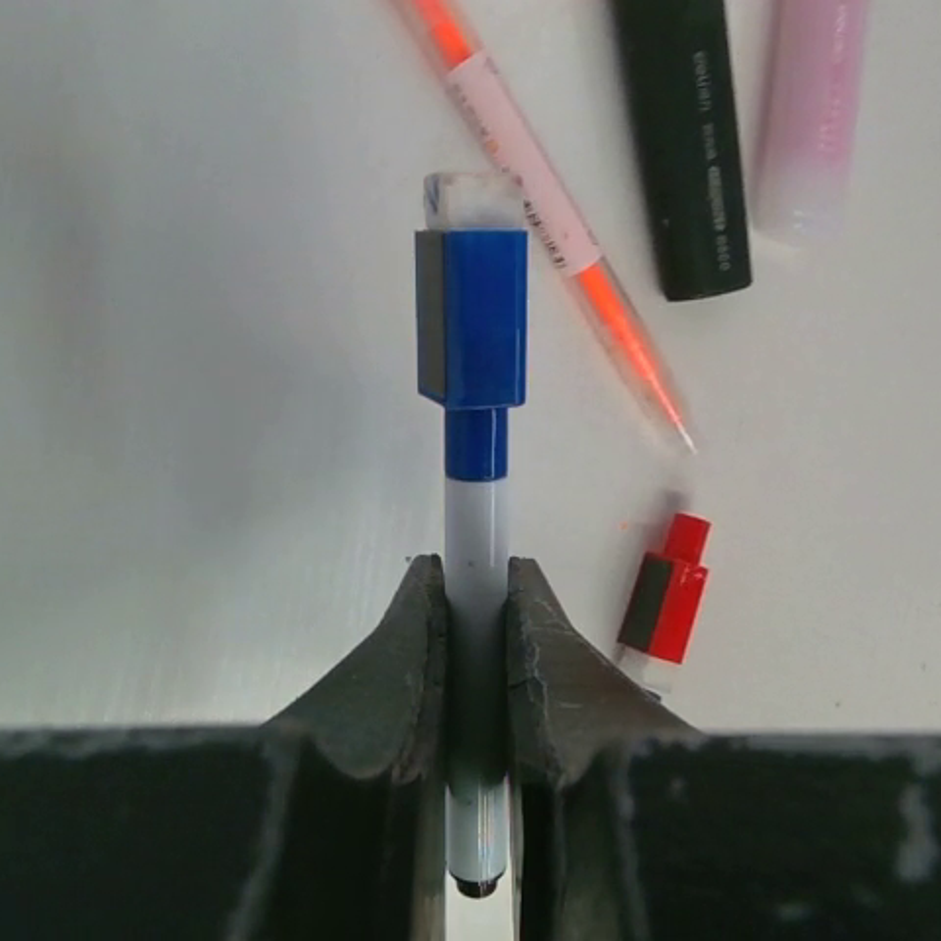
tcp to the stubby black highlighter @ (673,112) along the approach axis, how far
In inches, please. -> 3.9 inches.
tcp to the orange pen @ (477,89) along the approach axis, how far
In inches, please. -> 3.7 inches.
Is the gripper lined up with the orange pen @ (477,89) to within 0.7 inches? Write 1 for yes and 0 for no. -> 0
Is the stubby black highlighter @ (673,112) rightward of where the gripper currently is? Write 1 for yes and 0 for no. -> 1
